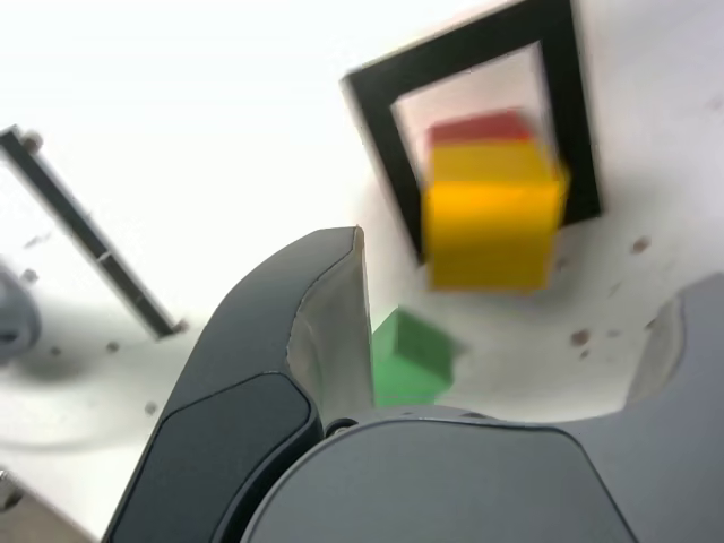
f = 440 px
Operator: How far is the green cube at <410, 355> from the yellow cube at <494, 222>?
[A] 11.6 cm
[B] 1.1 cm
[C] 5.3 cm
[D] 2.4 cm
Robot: [A]
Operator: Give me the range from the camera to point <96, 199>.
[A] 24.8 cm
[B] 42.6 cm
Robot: [A]
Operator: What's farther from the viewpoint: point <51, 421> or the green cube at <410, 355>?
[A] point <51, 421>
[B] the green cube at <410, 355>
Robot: [A]
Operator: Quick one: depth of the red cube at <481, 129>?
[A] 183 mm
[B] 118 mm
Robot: [A]
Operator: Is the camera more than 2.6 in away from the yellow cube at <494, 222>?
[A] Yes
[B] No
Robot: [A]
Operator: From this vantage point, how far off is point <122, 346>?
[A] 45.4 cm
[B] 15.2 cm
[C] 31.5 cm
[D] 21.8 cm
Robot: [C]
